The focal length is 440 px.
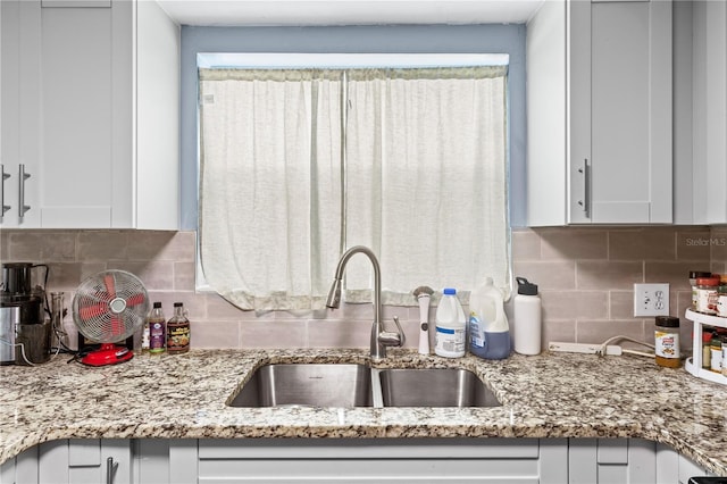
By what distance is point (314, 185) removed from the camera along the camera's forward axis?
5.74 feet

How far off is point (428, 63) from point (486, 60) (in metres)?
0.23

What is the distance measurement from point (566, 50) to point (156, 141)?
1.40 meters

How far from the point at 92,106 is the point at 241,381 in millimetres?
981

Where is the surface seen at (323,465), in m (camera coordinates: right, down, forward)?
(-0.10, 0.56, 1.10)

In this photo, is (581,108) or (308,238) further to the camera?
(308,238)

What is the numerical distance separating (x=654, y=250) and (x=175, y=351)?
6.19ft

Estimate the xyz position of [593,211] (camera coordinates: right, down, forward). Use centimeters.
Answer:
(73, -10, 139)

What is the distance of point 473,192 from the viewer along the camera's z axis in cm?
174

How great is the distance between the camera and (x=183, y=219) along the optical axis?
69.4 inches

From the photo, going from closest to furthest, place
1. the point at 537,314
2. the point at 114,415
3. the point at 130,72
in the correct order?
the point at 114,415 < the point at 130,72 < the point at 537,314

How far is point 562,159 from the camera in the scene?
4.67ft

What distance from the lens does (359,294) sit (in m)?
1.76

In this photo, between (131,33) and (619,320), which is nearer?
(131,33)

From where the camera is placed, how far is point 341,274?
4.99 ft

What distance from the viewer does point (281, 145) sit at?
1.74m

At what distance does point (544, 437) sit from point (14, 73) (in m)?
1.86

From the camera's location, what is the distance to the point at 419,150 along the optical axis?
68.2 inches

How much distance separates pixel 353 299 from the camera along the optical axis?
1.76m

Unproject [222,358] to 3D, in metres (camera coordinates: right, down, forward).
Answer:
(-0.52, 0.43, 1.62)

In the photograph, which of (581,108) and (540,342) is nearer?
(581,108)

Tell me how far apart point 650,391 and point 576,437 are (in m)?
0.36

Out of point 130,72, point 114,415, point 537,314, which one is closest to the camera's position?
point 114,415
